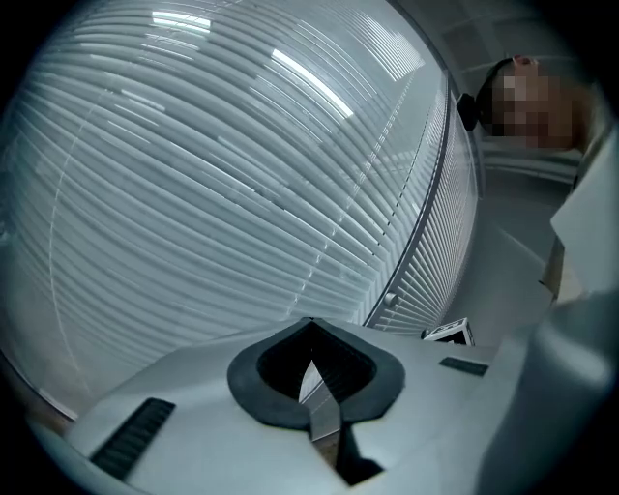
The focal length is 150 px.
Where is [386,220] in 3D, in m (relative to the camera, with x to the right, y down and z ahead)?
(0.149, -0.054, 0.267)

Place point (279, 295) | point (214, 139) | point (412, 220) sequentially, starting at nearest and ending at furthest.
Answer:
point (214, 139) → point (279, 295) → point (412, 220)

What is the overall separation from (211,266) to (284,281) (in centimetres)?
9.6

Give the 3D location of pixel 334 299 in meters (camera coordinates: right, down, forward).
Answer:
(0.041, 0.091, 0.248)

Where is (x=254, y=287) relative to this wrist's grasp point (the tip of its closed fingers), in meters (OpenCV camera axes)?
(-0.081, -0.002, 0.068)

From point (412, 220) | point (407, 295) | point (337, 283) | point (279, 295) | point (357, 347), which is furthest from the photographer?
point (407, 295)

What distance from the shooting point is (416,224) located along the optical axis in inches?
11.36

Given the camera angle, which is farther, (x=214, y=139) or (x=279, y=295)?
(x=279, y=295)

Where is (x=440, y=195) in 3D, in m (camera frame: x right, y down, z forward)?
(0.443, -0.180, 0.385)

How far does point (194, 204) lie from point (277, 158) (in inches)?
4.15

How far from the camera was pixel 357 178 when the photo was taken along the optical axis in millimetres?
213

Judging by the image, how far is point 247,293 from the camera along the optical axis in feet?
0.572

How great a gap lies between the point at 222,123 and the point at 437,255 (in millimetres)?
723

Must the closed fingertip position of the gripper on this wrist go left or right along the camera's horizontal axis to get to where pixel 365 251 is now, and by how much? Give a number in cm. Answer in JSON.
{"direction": "right", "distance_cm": 9.1}

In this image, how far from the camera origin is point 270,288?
0.618 ft

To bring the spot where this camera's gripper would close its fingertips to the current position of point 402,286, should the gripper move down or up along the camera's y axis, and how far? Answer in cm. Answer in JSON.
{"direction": "down", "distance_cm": 5.6}

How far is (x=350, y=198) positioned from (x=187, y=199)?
21.5 centimetres

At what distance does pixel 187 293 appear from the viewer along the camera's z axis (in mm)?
139

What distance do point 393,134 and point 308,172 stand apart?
22.3 centimetres

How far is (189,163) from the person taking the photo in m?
0.112

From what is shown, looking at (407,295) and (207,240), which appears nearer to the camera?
(207,240)

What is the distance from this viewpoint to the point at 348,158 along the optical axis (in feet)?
0.647

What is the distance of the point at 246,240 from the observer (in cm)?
16.0

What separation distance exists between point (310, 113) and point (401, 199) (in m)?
0.245

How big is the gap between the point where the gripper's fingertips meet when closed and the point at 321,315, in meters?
0.149

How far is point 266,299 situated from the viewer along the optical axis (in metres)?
0.189

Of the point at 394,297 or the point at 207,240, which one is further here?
the point at 394,297
